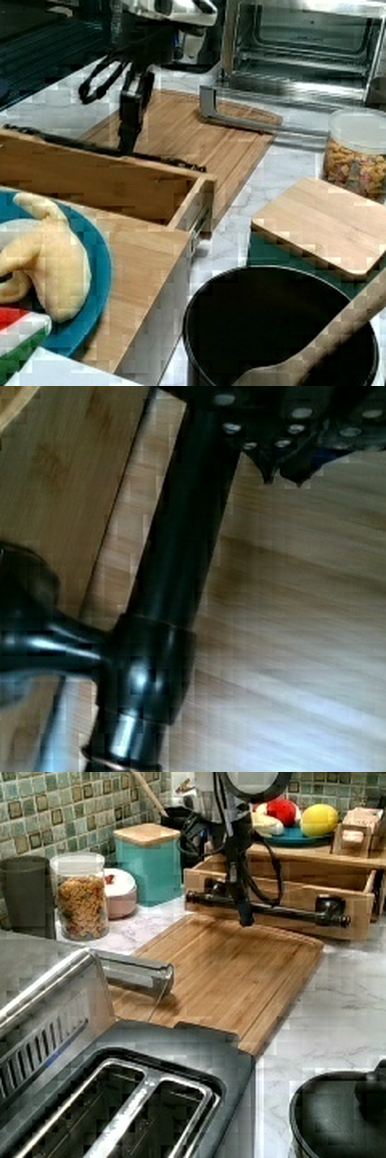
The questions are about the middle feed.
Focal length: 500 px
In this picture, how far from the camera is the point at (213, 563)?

About 8.7 inches from the camera.

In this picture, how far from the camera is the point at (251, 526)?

About 8.6 inches from the camera.

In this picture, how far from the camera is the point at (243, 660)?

About 8.2 inches from the camera.

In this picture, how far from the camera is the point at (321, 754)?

About 7.6 inches from the camera.

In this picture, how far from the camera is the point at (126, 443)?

About 8.8 inches from the camera.

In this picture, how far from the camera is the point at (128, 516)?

About 8.9 inches from the camera.

